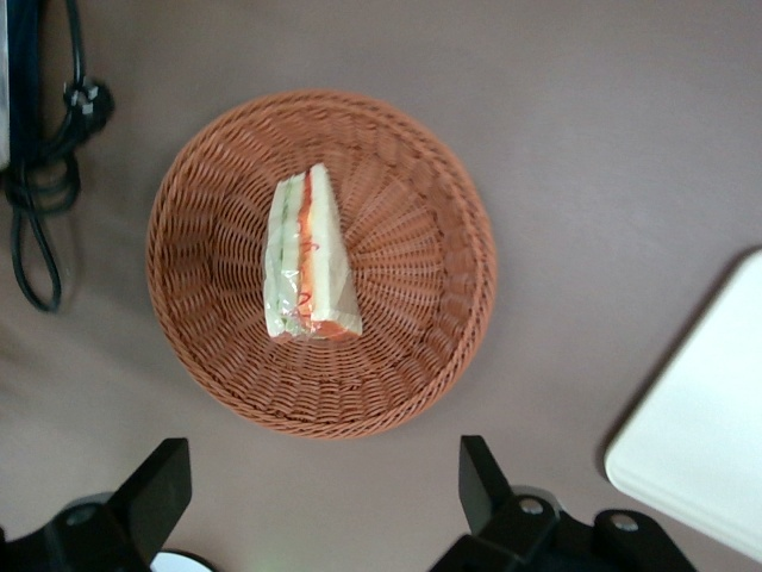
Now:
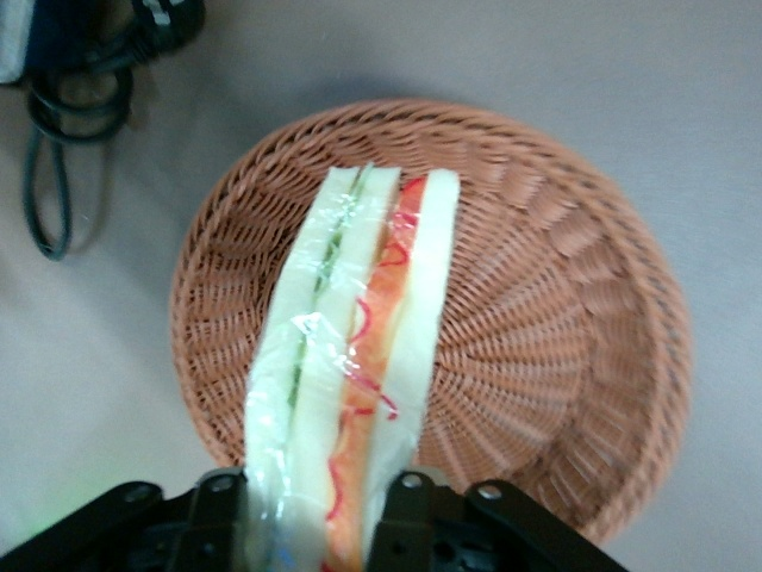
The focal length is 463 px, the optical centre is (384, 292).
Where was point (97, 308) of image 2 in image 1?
[95, 340]
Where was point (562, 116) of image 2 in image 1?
[358, 83]
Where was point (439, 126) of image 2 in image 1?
[279, 106]
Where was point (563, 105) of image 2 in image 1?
[356, 76]
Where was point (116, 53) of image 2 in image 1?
[60, 143]
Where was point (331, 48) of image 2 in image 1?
[204, 92]
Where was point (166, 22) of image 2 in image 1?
[90, 110]
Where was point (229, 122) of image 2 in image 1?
[153, 163]
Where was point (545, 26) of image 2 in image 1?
[327, 35]
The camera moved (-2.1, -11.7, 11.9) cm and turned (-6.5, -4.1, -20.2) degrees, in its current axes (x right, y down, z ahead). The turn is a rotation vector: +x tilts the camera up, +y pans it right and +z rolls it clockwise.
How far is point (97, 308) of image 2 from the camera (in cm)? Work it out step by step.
Same point in image 1: (95, 340)
Lens distortion: small
With the camera's turn undone = (95, 340) rotated by (6.5, 4.1, 20.2) degrees = (147, 194)
Parallax in y = 194 − 308 = -114 px
Pixels from centre = 194 − 292 = -98 px
Depth = (focal length × move down − pixels from centre × move ahead) ÷ parallax = (463 × (-11.7) − (-98) × 11.9) ÷ (-114) = (-5417.1 − (-1166.2)) ÷ (-114) = -4250.9 ÷ (-114) = 37.3 cm
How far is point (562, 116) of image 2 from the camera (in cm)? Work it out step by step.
Same point in image 1: (358, 83)
Lens distortion: small
With the camera's turn undone = (358, 83) rotated by (6.5, 4.1, 20.2) degrees = (478, 26)
Parallax in y = 26 − 116 = -90 px
Pixels from centre = 26 − 292 = -266 px
Depth = (focal length × move down − pixels from centre × move ahead) ÷ parallax = (463 × (-11.7) − (-266) × 11.9) ÷ (-90) = (-5417.1 − (-3165.4)) ÷ (-90) = -2251.7 ÷ (-90) = 25.0 cm
